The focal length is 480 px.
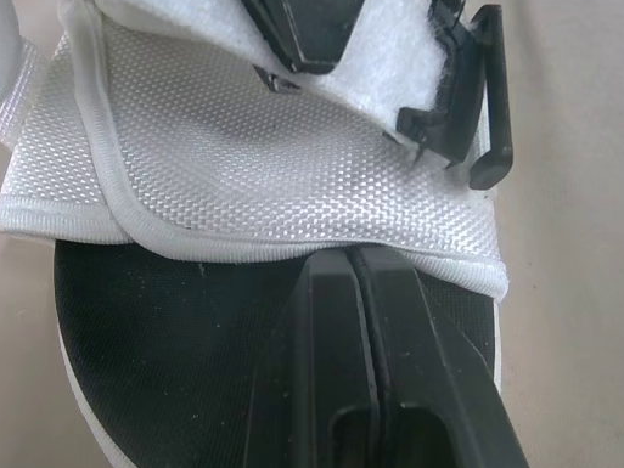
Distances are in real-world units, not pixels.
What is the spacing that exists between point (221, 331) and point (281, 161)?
1.48 inches

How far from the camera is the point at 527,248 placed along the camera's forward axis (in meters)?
0.116

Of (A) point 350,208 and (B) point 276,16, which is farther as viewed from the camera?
(A) point 350,208

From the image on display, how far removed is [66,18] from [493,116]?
0.097 meters

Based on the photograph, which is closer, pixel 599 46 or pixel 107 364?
pixel 107 364

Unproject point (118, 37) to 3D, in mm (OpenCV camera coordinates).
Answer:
(-45, -46, 110)

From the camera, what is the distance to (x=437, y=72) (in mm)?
84

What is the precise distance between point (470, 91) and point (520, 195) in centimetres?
5.1

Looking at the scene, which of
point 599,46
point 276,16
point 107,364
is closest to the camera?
point 276,16

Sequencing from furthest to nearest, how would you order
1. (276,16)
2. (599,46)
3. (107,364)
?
(599,46), (107,364), (276,16)

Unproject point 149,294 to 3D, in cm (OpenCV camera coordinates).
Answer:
(-3.3, 1.2, 9.8)

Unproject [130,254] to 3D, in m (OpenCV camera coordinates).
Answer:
(-0.038, 0.004, 0.101)

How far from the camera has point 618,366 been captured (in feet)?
0.333

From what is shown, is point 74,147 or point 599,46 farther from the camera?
point 599,46

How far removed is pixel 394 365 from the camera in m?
0.059

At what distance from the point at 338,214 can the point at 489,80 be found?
3.7 centimetres

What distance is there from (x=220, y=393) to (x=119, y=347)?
2.3cm

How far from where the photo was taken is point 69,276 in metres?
0.102

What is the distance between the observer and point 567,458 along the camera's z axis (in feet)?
0.302

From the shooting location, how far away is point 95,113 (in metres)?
0.109

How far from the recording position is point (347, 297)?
2.63 inches

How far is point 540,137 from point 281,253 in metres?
0.093

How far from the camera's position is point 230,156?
0.105 metres
